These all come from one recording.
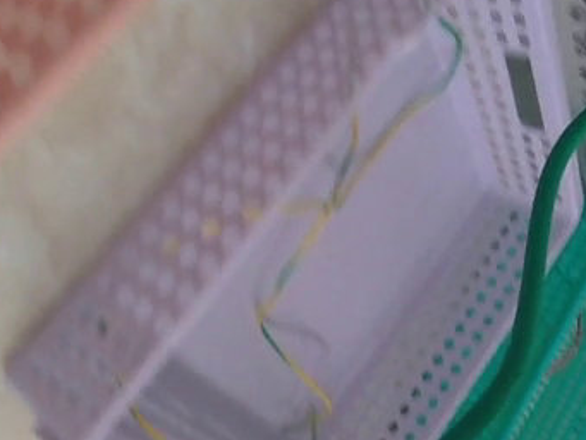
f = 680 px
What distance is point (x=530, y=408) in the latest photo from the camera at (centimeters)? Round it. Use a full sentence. Measured from the camera, point (x=530, y=408) in the latest photo is 71 centimetres away.
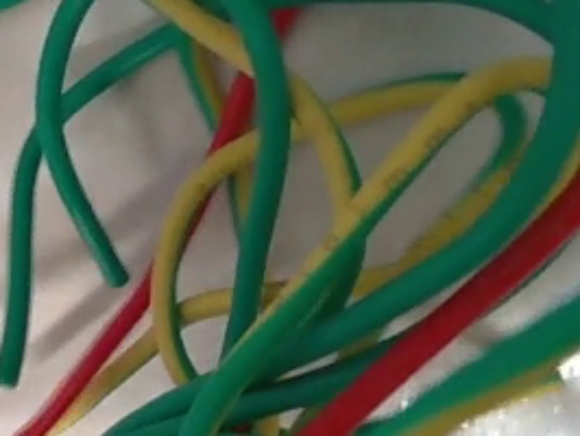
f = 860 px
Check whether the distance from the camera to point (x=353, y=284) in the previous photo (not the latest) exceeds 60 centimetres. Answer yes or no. No
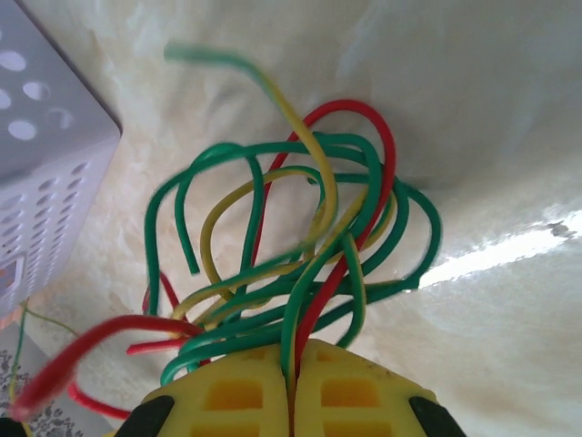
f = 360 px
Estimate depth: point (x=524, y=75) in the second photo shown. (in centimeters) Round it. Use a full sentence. From where the picture was taken, point (x=524, y=75) in the second photo shown is about 9 centimetres away.
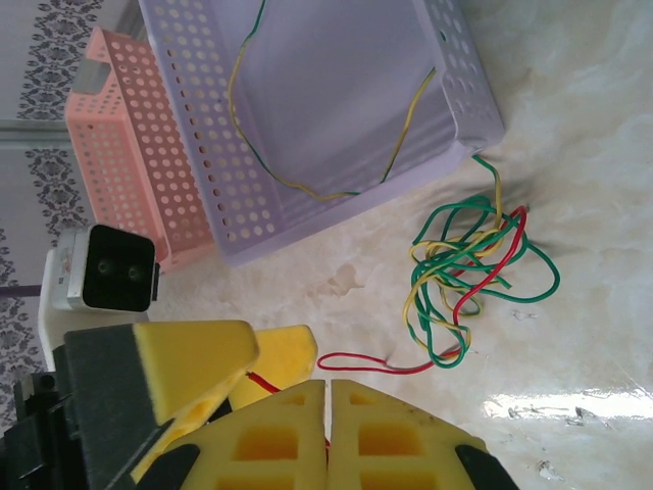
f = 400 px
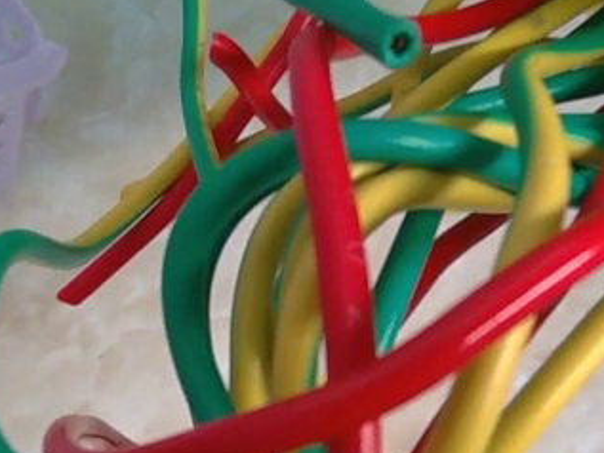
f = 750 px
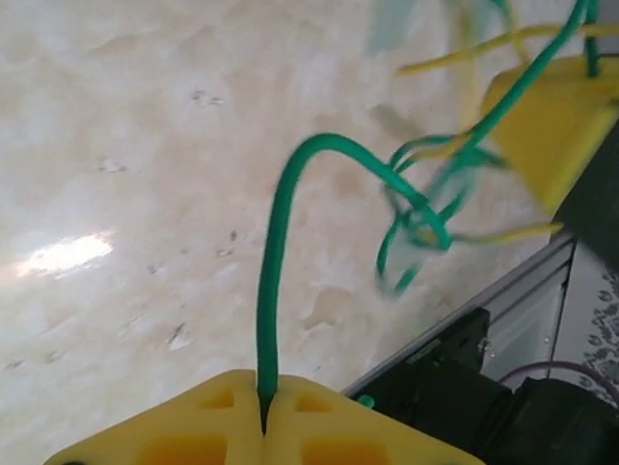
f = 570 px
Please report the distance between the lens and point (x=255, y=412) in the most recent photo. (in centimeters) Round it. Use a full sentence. The z-distance from the camera to point (x=255, y=412) in the most recent photo is 8 centimetres.
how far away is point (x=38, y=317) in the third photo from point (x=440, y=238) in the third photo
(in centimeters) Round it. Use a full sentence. The straight-line distance between point (x=440, y=238) in the third photo and point (x=38, y=317) in the third photo is 61 centimetres.
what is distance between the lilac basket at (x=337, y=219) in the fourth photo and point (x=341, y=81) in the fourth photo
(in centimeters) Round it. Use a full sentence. Point (x=341, y=81) in the fourth photo lies at a distance from the lilac basket at (x=337, y=219) in the fourth photo of about 14 centimetres.
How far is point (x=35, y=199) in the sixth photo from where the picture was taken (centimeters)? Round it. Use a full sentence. Looking through the camera, point (x=35, y=199) in the sixth photo is about 20 centimetres away.
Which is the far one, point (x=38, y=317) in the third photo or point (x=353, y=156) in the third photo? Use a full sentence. Comparing point (x=353, y=156) in the third photo and point (x=38, y=317) in the third photo, the more distant object is point (x=38, y=317) in the third photo.
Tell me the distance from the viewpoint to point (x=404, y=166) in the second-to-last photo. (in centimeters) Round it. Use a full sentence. Relative to the camera, point (x=404, y=166) in the second-to-last photo sits at a depth of 7 centimetres.
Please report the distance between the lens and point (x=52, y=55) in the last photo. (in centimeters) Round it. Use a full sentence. Point (x=52, y=55) in the last photo is at a depth of 19 centimetres.
